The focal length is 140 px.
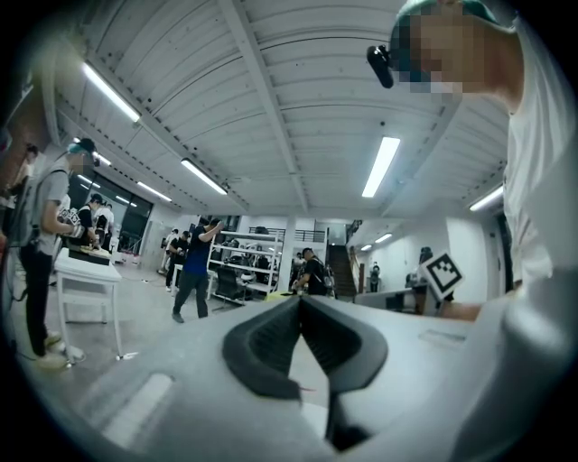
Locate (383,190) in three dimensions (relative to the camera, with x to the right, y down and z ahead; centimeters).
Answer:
(196.7, -85.7, 261.9)

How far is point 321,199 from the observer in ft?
11.17

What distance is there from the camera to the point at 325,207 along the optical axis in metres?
3.74

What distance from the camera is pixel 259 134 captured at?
5.858ft

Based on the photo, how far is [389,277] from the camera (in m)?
4.25

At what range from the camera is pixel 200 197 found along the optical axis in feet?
13.16

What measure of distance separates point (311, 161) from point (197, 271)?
247.9 cm

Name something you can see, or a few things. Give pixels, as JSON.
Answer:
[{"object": "ceiling", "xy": [298, 99]}]

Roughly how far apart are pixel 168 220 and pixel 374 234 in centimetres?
788.5

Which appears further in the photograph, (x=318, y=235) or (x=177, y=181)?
(x=318, y=235)

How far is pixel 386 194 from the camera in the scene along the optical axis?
8.922 feet

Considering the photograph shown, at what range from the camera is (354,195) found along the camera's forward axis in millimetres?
2995

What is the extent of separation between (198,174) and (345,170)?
279.6cm

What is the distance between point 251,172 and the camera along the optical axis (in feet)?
8.93

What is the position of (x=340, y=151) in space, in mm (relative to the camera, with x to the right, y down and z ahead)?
(733, -1226, 1885)

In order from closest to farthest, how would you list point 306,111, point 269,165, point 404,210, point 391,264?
1. point 306,111
2. point 269,165
3. point 404,210
4. point 391,264

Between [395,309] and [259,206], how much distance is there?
4.31 metres

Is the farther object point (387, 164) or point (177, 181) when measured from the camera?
point (177, 181)
